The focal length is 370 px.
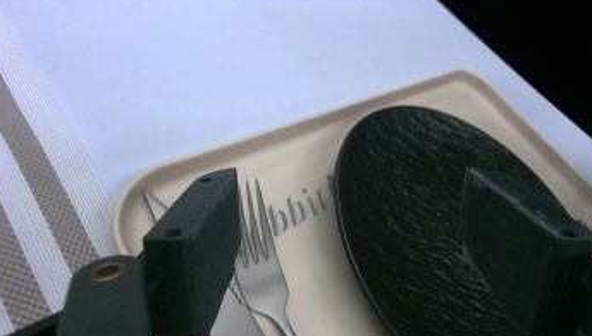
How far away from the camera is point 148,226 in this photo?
0.598 ft

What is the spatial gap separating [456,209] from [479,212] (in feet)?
0.591

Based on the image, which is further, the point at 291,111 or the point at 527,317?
the point at 291,111

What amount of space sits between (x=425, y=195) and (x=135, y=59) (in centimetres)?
21.1

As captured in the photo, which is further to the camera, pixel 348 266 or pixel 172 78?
pixel 172 78

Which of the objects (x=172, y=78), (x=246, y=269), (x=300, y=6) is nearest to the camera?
(x=246, y=269)

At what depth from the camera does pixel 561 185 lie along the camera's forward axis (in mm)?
347

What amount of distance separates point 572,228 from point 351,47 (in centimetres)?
31.9

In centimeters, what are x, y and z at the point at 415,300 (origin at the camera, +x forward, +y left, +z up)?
(19.6, -6.4, -7.1)

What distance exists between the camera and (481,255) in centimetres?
8.9

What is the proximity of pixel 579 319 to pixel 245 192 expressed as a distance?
16.9 cm

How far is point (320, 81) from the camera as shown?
30.7 centimetres

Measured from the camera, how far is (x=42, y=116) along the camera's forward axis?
0.199 metres

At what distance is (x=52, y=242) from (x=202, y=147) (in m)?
0.088

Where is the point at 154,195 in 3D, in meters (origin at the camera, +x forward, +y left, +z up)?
(0.191, 0.070, -0.014)

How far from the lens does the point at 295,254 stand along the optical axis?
20.3cm

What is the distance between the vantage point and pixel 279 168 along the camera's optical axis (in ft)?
0.766

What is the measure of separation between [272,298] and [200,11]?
23.0 cm

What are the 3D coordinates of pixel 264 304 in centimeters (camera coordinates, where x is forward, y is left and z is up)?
(18.2, 1.5, -6.6)

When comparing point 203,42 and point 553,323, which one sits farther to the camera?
point 203,42

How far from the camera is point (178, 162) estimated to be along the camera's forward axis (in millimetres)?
200

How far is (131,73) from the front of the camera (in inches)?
9.36

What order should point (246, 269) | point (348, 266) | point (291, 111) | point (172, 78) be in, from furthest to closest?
point (291, 111)
point (172, 78)
point (348, 266)
point (246, 269)
